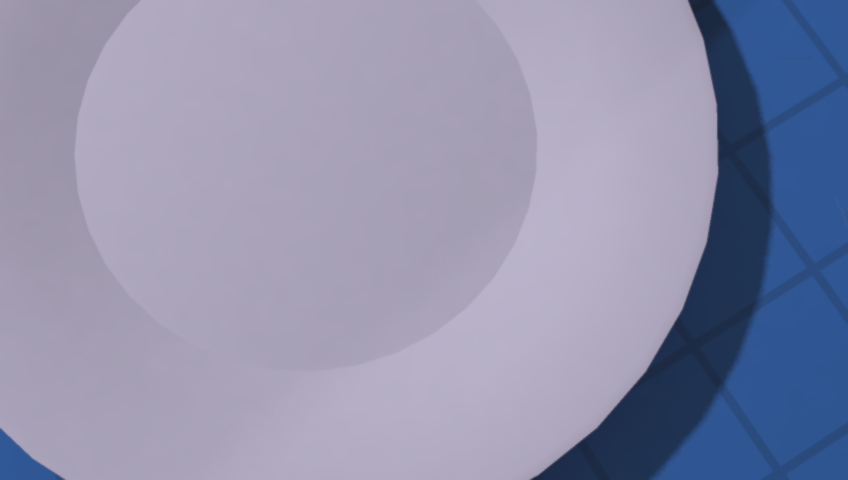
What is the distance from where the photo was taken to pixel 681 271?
44.7 centimetres

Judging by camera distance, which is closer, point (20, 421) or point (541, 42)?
point (20, 421)

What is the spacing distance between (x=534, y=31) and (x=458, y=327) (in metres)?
0.09

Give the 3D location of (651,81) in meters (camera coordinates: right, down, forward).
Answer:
(0.066, -0.046, 0.467)

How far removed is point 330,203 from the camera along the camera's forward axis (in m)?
0.47

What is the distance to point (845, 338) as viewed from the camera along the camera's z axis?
0.46 metres

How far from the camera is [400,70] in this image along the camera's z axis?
1.570 feet

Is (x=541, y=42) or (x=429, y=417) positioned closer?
(x=429, y=417)

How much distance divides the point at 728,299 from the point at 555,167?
63 millimetres

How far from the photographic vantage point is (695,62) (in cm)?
46.4

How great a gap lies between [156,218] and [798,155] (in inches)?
7.52

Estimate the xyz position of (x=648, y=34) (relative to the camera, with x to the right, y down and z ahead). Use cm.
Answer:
(6.6, -6.0, 46.9)

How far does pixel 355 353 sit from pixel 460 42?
0.10 m

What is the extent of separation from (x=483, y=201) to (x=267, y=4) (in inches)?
3.52

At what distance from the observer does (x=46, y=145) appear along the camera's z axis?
468 millimetres

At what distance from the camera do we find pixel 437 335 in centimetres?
45.7

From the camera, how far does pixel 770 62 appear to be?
486 mm

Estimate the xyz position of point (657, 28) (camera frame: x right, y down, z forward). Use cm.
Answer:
(6.8, -6.2, 46.9)

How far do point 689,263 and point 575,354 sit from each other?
41 millimetres

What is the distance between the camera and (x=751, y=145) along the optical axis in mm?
479
